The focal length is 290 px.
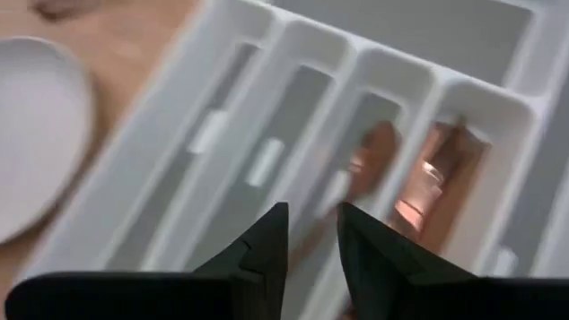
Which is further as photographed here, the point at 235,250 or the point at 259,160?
the point at 259,160

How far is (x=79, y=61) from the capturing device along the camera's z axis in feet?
0.934

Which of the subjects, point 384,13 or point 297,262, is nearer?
point 297,262

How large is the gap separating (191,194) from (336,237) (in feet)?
0.350

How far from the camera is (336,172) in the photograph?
218 millimetres

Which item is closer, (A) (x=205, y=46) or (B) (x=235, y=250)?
(B) (x=235, y=250)

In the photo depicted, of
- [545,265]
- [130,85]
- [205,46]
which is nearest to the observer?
[545,265]

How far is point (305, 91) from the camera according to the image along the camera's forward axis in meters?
0.238

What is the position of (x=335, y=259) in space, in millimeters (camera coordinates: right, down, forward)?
(35, 69, 200)

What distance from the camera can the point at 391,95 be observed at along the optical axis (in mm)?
224

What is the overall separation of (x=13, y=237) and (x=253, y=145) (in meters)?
0.201

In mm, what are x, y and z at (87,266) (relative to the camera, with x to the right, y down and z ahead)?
(-147, 80, 214)

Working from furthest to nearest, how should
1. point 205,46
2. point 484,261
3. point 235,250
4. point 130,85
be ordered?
point 130,85 → point 205,46 → point 484,261 → point 235,250

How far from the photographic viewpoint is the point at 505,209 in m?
0.162

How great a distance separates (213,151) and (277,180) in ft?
0.175

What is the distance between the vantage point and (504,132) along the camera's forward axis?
18.9 centimetres

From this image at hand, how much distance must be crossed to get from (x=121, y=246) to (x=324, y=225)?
0.518ft

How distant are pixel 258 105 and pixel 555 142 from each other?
21.7cm

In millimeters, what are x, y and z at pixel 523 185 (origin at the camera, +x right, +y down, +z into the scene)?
(166, 18, 198)

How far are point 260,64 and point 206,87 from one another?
61 mm

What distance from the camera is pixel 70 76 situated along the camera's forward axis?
26.1 centimetres

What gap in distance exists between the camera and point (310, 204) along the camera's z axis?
21.4cm

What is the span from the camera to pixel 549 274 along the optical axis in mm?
181
